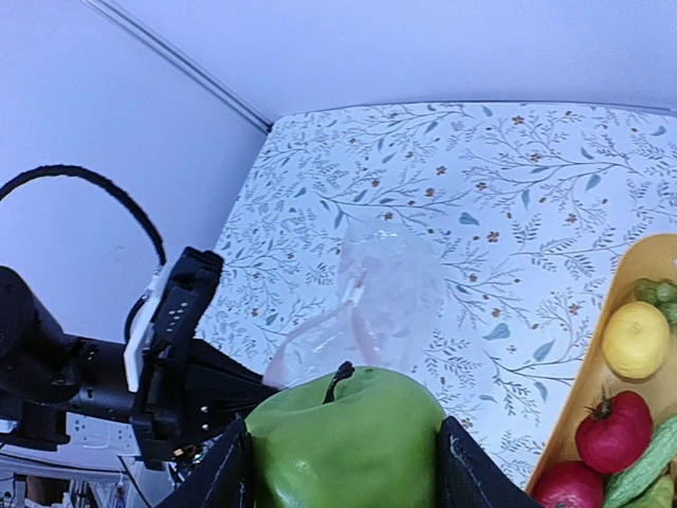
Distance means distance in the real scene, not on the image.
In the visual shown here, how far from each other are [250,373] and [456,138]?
0.47m

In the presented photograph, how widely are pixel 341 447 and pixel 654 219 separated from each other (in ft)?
1.49

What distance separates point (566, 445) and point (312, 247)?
49.0 cm

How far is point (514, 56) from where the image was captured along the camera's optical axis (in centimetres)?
41.7

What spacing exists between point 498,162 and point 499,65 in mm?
149

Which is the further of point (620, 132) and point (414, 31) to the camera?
point (414, 31)

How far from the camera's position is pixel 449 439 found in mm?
77

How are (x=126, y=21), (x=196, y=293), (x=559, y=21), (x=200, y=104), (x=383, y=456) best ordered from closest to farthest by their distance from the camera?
(x=383, y=456), (x=196, y=293), (x=559, y=21), (x=126, y=21), (x=200, y=104)

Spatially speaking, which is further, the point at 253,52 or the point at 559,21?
the point at 253,52

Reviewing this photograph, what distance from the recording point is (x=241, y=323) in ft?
2.19

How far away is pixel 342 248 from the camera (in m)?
0.59

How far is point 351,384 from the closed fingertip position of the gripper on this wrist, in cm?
1.5

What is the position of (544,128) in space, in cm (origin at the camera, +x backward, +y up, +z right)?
(-44.3, 17.8, 29.4)

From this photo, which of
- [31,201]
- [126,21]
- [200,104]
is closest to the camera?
[31,201]

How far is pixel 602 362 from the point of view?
30.0 centimetres

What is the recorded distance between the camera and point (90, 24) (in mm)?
534

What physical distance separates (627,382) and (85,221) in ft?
3.04

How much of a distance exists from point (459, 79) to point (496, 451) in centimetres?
53.3

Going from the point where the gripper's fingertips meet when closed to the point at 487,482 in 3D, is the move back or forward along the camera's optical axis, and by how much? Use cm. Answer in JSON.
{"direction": "back", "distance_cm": 3.5}

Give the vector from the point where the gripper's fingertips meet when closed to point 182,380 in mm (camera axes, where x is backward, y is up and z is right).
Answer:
(-104, -26, -98)

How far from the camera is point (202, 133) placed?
2.626ft

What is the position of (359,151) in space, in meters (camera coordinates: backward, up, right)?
(-0.647, 0.184, 0.035)

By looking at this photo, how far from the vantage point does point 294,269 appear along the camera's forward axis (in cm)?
63.3

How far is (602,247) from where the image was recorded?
0.35m

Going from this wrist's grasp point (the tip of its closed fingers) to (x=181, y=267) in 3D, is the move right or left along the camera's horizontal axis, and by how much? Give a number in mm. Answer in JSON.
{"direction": "left", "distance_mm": 81}

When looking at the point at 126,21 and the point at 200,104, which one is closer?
the point at 126,21

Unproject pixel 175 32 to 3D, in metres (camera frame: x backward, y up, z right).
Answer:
(-0.621, 0.472, -0.355)
